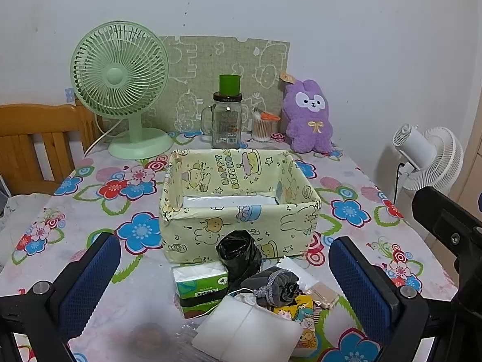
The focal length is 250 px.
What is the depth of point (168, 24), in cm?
61.1
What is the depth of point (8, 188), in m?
0.756
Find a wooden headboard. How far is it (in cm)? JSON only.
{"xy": [12, 138], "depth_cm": 67.2}
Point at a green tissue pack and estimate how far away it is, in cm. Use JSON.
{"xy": [202, 284], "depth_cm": 22.6}
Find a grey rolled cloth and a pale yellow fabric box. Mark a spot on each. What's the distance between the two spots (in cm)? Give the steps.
Grey rolled cloth: at (272, 286), depth ≈ 23.3 cm
Pale yellow fabric box: at (194, 232), depth ≈ 28.4 cm
Gap in the image plane ≈ 9.5 cm
Depth gap = 28.4 - 23.3 = 5.1 cm
Total distance = √(gap in the image plane² + depth gap²) = √(9.5² + 5.1²) = 10.8 cm
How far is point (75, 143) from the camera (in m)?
0.733
